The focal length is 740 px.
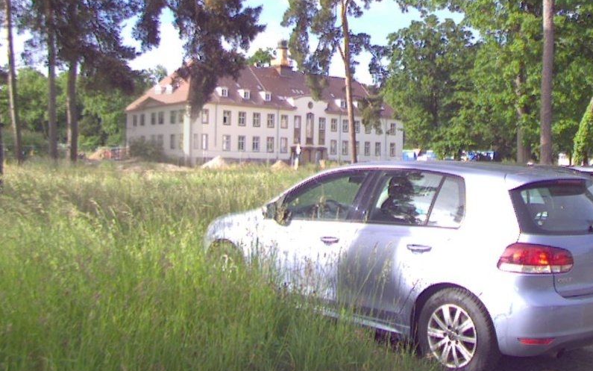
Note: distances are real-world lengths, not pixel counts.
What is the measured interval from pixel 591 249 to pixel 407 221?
4.26 feet

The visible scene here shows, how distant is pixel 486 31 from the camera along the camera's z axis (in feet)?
172

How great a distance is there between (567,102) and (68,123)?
34.9 m

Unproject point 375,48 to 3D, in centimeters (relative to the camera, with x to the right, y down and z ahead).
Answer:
(691, -1137, 6354)

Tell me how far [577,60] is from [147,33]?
45.3 metres

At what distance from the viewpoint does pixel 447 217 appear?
5298mm

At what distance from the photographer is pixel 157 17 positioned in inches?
530

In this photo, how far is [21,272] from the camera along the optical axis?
4361mm

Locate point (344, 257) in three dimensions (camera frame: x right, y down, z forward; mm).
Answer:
(338, 479, 5099)

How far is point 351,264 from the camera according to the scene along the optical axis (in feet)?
18.2

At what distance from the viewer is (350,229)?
5.23 meters

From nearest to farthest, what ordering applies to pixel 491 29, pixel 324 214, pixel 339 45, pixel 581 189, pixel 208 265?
pixel 208 265, pixel 581 189, pixel 324 214, pixel 491 29, pixel 339 45

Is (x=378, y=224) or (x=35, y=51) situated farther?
(x=35, y=51)

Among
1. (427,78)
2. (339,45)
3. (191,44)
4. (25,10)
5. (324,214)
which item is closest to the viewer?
(324,214)

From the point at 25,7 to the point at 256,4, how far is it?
14.4ft

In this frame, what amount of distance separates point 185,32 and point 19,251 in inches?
288

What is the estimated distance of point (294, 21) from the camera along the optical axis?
203ft

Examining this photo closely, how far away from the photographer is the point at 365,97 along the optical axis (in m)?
63.5

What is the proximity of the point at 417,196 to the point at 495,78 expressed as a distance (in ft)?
167

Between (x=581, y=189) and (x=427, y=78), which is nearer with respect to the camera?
(x=581, y=189)

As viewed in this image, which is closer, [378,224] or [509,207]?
[509,207]

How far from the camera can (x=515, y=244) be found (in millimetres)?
4806

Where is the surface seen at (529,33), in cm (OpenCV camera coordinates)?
(1594, -999, 4938)
